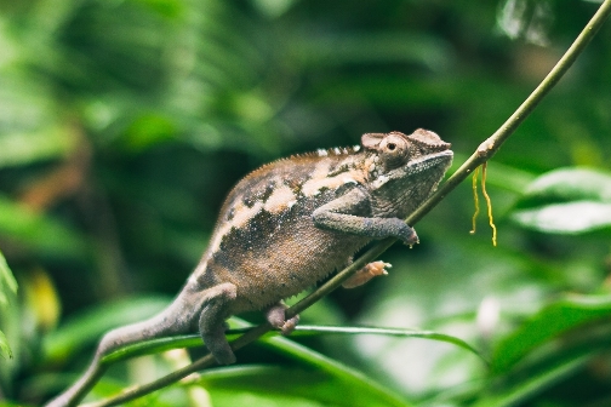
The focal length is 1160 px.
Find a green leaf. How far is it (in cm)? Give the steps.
Pixel: (300, 332)
Edges: (103, 357), (463, 339)
Span in pixels = √((463 - 103)² + (357 - 339)²) = 360 px
Actual span ≈ 16.5 cm
Distance from the camera = focal length · actual span / span in pixels = 1160 · 16.5 / 360 = 53.2 cm
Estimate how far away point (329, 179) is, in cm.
60.0
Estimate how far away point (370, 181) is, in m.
0.60
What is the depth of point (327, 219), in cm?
57.5
